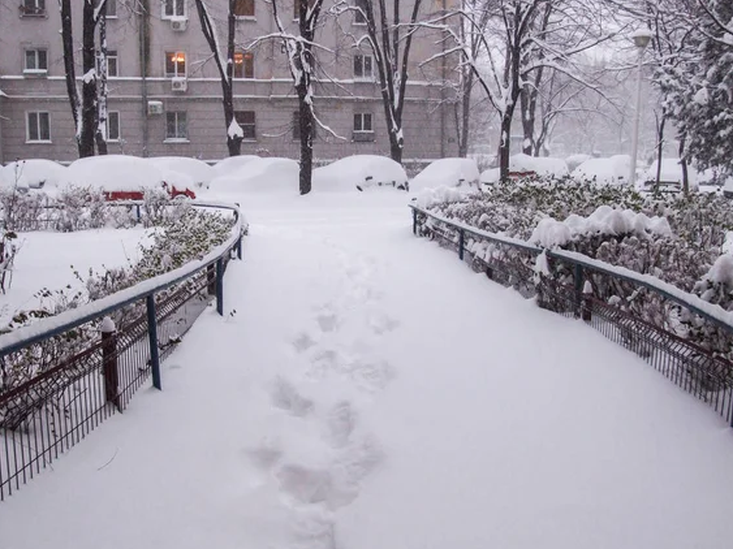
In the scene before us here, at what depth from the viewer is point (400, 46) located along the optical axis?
38.3 metres

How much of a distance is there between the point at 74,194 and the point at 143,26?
2555 centimetres

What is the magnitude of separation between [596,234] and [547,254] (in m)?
0.52

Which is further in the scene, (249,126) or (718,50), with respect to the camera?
(249,126)

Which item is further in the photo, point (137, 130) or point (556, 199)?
point (137, 130)

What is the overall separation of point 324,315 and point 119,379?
129 inches

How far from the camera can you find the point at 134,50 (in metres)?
36.9

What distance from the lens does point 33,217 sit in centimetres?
1407

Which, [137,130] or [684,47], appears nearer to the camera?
[684,47]

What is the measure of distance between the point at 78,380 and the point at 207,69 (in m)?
35.7

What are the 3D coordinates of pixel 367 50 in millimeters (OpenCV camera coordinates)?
(72, -12493, 38371)

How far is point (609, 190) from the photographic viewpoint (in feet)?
33.2

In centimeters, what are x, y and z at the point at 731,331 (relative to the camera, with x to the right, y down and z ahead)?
(205, 32, 388)

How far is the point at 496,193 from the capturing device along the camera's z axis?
1236 centimetres

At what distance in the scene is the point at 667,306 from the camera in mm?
5744

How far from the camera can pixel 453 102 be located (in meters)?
38.7

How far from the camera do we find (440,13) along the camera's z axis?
115 ft

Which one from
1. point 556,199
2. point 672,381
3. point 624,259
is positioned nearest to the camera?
point 672,381

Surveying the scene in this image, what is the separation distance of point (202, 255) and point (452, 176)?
19.1m

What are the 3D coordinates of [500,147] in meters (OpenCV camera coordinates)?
(4.61, -4.36, 23.72)

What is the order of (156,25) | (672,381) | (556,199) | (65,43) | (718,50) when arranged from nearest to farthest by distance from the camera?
1. (672,381)
2. (556,199)
3. (718,50)
4. (65,43)
5. (156,25)

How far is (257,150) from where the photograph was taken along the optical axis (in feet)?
123

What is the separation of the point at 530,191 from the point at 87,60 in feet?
51.8
